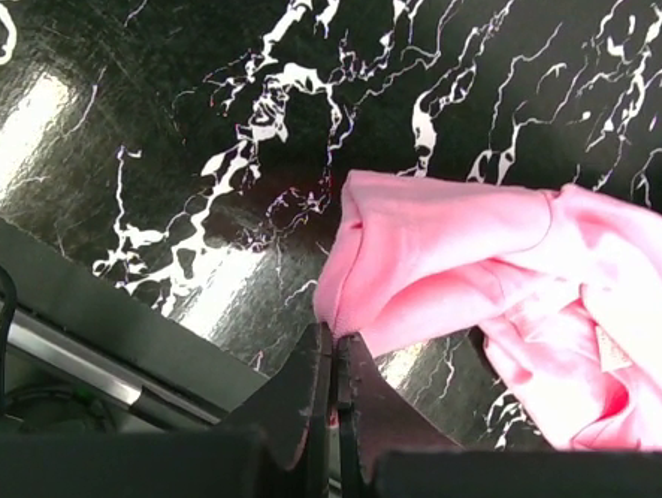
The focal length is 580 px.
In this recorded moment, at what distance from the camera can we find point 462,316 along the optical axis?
0.836ft

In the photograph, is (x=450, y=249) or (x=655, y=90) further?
(x=655, y=90)

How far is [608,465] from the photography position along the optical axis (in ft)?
0.109

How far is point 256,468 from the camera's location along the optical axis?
0.040 metres

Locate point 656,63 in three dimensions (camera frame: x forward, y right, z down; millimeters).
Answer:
(400, 226, -128)

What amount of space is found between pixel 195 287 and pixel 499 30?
239mm

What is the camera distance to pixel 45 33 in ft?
0.930

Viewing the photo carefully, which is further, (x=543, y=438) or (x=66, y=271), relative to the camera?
(x=543, y=438)

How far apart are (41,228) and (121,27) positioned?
108 mm

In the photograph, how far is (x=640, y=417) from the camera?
1.228 ft

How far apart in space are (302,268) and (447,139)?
0.390ft

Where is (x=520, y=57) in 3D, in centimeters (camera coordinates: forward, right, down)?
(36.6, 11.9, -12.0)

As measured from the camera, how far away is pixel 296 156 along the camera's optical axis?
331mm

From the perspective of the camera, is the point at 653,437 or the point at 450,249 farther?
the point at 653,437

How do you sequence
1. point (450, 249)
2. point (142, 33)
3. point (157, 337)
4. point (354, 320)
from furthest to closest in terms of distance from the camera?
point (157, 337), point (142, 33), point (450, 249), point (354, 320)

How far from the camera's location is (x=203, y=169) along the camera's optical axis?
0.316m

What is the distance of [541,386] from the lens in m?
0.367

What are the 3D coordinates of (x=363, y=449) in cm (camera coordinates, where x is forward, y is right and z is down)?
(7.4, 0.4, 2.6)

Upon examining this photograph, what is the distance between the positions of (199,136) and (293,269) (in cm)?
9.0

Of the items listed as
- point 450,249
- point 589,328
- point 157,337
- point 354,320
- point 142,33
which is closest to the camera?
point 354,320

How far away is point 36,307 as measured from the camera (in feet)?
1.000

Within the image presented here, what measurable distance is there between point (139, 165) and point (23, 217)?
6.2cm

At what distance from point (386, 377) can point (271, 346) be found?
80 mm
